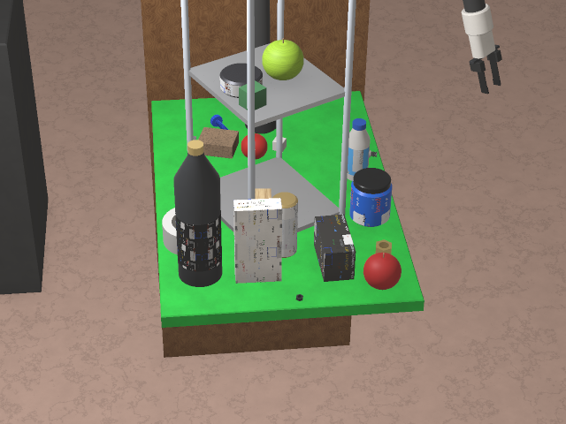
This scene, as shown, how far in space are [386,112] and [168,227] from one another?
2185mm

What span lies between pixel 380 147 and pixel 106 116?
1015mm

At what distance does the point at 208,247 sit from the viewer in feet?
7.851

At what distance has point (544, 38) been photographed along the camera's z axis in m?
5.050

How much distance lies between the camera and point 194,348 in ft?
11.515

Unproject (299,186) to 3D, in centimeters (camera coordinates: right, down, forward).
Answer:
(3.6, -5.5, 270.6)

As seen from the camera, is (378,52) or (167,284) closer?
(167,284)

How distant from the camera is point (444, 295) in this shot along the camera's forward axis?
3.749m

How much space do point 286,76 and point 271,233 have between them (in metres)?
0.320

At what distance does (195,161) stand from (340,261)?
1.193 ft

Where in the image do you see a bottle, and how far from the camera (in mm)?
[358, 147], 2689 mm

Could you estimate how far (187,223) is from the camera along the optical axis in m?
2.355

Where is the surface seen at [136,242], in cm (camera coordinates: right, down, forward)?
(-46.8, 9.7, 394.1)

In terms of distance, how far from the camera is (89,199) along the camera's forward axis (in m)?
4.126

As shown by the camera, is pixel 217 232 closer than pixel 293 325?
Yes

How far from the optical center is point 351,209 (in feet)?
8.570

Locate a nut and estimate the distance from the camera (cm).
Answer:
(383,246), 255.0 cm

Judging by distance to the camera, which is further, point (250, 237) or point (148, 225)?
point (148, 225)

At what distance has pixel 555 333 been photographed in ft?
11.869
